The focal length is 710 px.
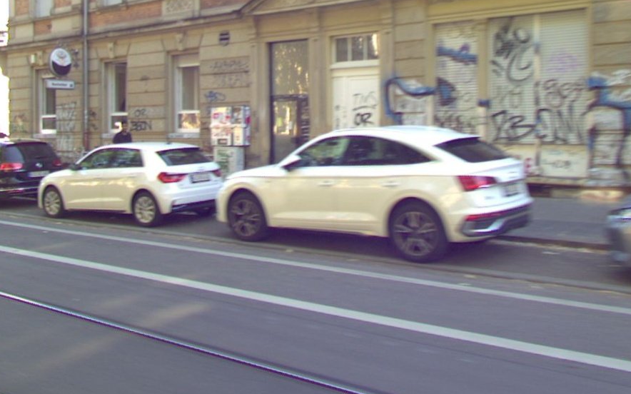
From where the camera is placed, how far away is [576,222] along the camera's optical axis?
11.4 metres

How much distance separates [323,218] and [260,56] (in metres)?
9.53

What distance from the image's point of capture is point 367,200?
9.31 metres

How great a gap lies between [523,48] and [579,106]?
1578 mm

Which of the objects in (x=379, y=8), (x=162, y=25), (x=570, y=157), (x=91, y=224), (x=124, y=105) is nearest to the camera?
(x=91, y=224)

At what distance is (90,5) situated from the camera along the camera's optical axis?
2221 cm

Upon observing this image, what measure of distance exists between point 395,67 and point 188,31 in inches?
266

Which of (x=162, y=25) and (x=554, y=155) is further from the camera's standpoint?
(x=162, y=25)

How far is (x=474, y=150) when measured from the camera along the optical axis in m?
8.89

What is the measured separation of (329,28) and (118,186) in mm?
7109

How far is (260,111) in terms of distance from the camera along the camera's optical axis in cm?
1845

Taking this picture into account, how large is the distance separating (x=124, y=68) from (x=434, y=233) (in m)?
16.5

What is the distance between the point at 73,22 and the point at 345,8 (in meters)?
10.6

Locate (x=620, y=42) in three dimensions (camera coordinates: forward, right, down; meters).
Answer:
(13.44, 5.56, -2.77)

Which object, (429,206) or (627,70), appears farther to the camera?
(627,70)

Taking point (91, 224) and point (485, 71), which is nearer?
point (91, 224)

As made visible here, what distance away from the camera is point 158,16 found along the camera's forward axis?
66.8 feet

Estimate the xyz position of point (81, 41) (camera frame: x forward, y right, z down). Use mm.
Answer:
(22279, -7642, -4880)

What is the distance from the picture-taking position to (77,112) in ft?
74.4

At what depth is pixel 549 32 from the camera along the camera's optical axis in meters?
14.4

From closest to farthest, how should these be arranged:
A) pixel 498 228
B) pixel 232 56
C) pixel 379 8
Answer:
pixel 498 228 → pixel 379 8 → pixel 232 56

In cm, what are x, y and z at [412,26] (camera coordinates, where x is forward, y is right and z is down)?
(1575, 213, -366)

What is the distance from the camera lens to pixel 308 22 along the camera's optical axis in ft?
57.1
